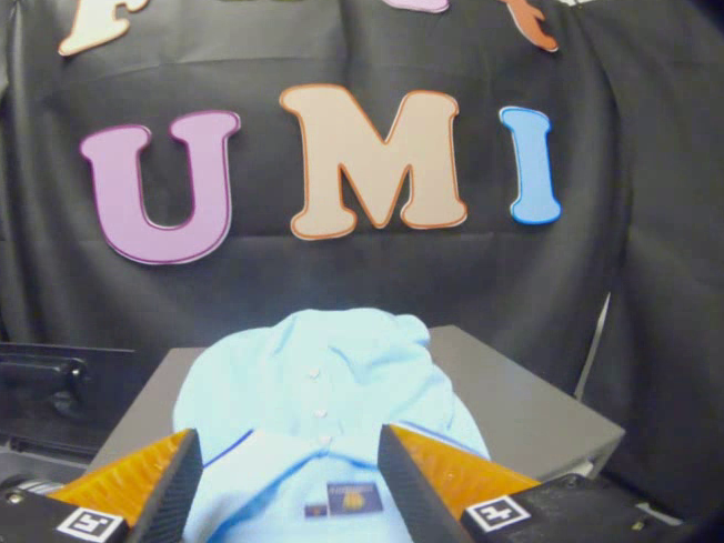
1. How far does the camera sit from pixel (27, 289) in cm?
roughly 49.8 cm
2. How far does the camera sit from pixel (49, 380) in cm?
roughly 33.1 cm
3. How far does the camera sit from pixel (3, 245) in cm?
roughly 45.6 cm
